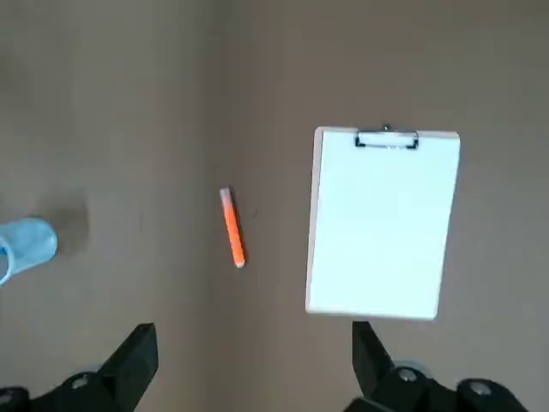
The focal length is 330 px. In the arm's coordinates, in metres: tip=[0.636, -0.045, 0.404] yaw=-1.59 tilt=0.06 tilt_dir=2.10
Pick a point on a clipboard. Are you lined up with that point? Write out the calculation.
Clipboard: at (383, 184)
Going straight down, the gripper lands at: (284, 205)
Offset right in the image ≈ 0.159 m
Offset up in the image ≈ 0.034 m
Image right, in the arm's axes = (cos(yaw), sin(yaw)) = (cos(-1.59), sin(-1.59)) = (-0.019, -1.000)
Image up, in the arm's axes = (-sin(yaw), cos(yaw)) = (1.000, -0.019)
Move = offset right × image right + offset up × image up = 0.159 × (-0.019, -1.000) + 0.034 × (1.000, -0.019) = (0.031, -0.160) m
Target = tip + move = (0.636, -0.045) + (0.031, -0.160) = (0.667, -0.205) m
Length of the move = √(0.031² + (-0.160)²) = 0.163 m
Lined up (within 0.02 m)? 0.163 ≥ 0.02, so no
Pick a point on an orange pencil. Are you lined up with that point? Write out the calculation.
Orange pencil: at (229, 214)
Going straight down, the gripper lands at: (284, 205)
Offset right in the image ≈ -0.089 m
Offset up in the image ≈ -0.014 m
Image right, in the arm's axes = (cos(yaw), sin(yaw)) = (cos(-1.59), sin(-1.59)) = (-0.019, -1.000)
Image up, in the arm's axes = (-sin(yaw), cos(yaw)) = (1.000, -0.019)
Move = offset right × image right + offset up × image up = -0.089 × (-0.019, -1.000) + (-0.014) × (1.000, -0.019) = (-0.012, 0.089) m
Target = tip + move = (0.636, -0.045) + (-0.012, 0.089) = (0.624, 0.044) m
Length of the move = √((-0.012)² + 0.089²) = 0.090 m
Lined up (within 0.02 m)? 0.090 ≥ 0.02, so no
